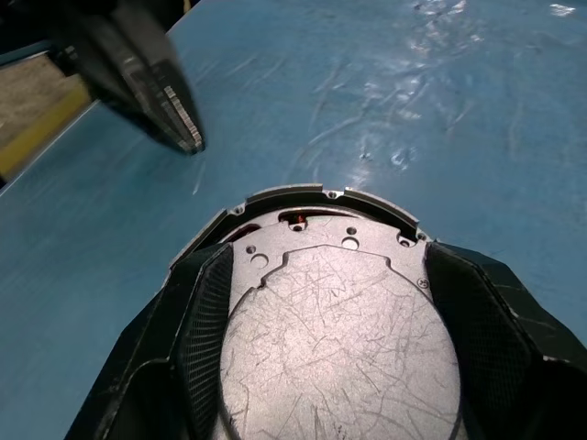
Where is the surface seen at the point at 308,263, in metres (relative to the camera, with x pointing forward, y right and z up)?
(0.096, 0.005, -0.011)

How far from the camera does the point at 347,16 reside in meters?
0.261

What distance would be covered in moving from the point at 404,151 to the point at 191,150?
0.114 meters

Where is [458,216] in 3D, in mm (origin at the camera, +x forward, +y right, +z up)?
(164, 76, 2)

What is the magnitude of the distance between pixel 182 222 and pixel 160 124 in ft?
0.163

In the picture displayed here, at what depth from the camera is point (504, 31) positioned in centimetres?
25.7

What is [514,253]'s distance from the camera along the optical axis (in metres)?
0.154

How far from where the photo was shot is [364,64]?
0.228m

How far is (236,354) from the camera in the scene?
0.081 metres

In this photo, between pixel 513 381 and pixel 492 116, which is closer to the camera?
pixel 513 381

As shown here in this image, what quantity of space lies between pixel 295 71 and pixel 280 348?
0.613 ft

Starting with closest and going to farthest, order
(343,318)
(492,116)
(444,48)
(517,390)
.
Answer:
(517,390) < (343,318) < (492,116) < (444,48)

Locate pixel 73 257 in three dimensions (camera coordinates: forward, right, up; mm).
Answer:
(146, -87, -15)

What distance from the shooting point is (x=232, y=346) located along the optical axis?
82 millimetres

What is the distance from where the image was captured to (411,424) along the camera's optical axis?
0.070 metres

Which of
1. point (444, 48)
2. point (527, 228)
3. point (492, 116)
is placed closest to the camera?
point (527, 228)

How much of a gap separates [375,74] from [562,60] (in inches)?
5.13

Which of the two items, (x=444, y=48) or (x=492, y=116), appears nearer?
(x=492, y=116)

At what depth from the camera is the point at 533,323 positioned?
63 mm

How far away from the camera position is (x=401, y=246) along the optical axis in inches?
4.05

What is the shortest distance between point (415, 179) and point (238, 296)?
11.9cm

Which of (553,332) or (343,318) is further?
(343,318)
